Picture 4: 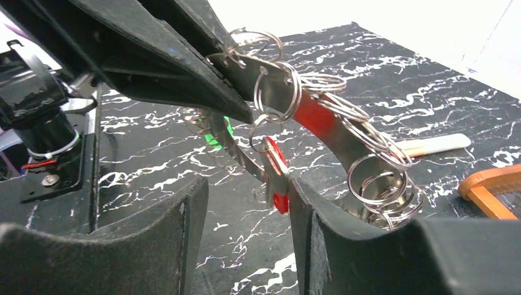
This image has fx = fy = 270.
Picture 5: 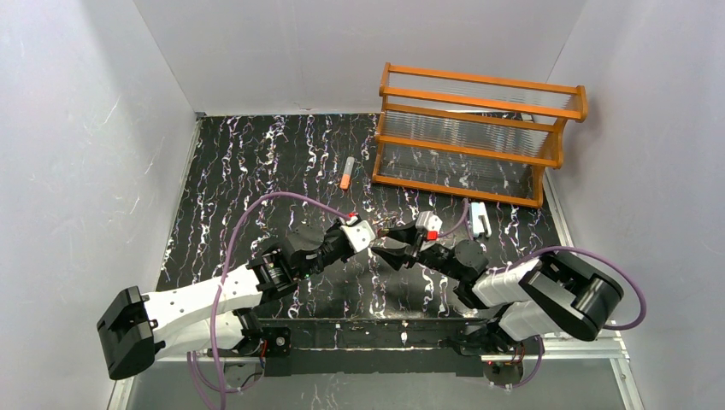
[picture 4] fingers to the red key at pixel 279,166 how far 3.2 cm
